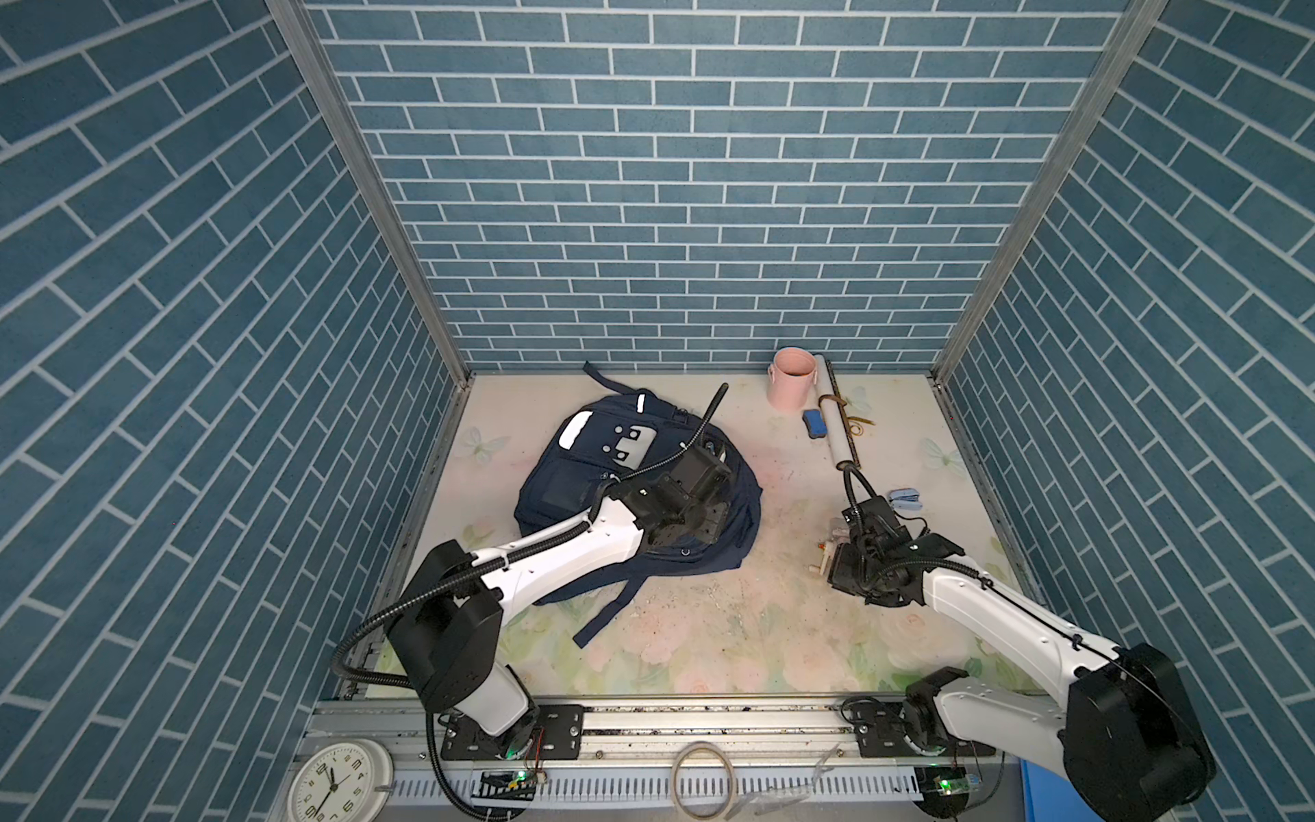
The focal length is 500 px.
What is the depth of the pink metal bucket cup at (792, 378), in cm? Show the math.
True size ≈ 14.8 cm
Endpoints: (792, 346), (792, 410)
Size in the image = 410 - 346 = 64 px
Depth = focal length * true size / size in the image = 500 * 14.8 / 64 = 115.6 cm
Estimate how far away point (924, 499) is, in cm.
102.1
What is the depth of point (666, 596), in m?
0.887
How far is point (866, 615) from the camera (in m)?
0.871
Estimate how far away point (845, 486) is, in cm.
71.8
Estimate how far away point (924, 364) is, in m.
1.271
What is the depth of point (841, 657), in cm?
83.1
